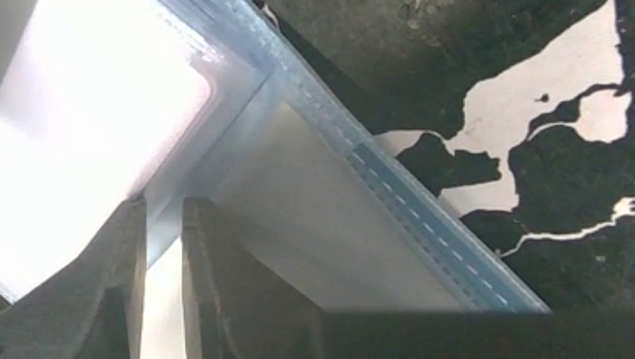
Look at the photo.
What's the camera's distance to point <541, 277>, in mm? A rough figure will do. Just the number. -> 127
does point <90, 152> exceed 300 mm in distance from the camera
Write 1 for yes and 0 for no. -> 0
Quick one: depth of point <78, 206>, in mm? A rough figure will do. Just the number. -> 149
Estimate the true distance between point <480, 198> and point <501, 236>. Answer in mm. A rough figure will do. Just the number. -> 7
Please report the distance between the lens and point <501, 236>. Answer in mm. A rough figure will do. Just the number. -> 128
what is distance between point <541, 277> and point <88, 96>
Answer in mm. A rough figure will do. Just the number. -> 84
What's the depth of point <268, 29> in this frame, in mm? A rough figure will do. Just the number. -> 127
